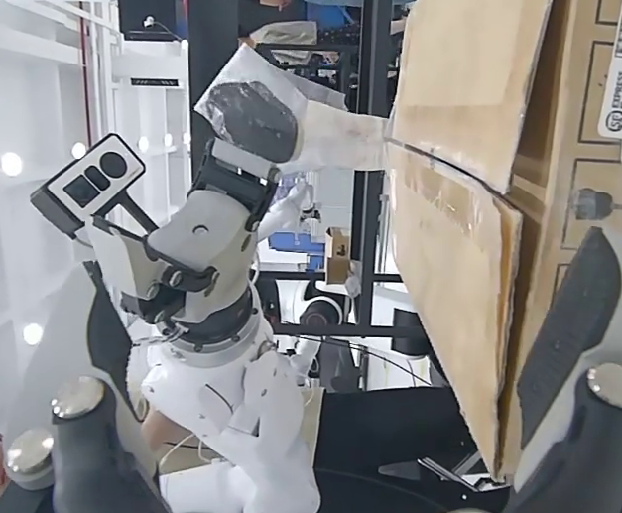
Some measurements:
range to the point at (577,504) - 0.061 m
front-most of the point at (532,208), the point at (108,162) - the point at (532,208)
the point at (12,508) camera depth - 0.079 m
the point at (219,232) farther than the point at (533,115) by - 0.119 m
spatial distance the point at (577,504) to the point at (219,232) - 0.244 m
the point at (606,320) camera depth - 0.075 m
